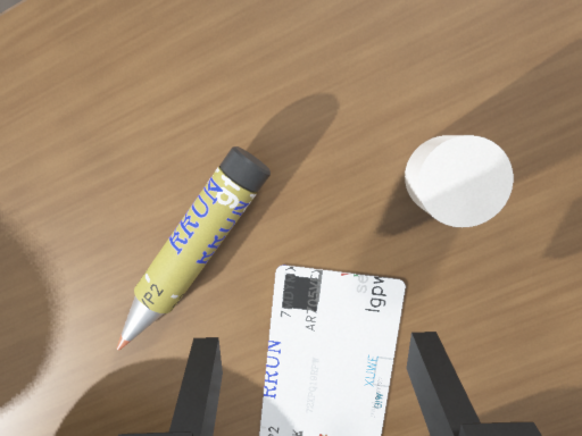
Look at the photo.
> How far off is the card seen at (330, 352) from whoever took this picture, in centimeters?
18.6 centimeters
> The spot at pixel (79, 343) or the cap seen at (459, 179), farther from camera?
the spot at pixel (79, 343)
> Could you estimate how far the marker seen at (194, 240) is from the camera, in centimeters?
16.3 centimeters
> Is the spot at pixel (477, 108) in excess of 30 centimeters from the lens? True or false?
false
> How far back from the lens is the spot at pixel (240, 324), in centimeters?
18.7 centimeters
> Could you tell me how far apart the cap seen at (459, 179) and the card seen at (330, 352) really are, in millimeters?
92 millimeters
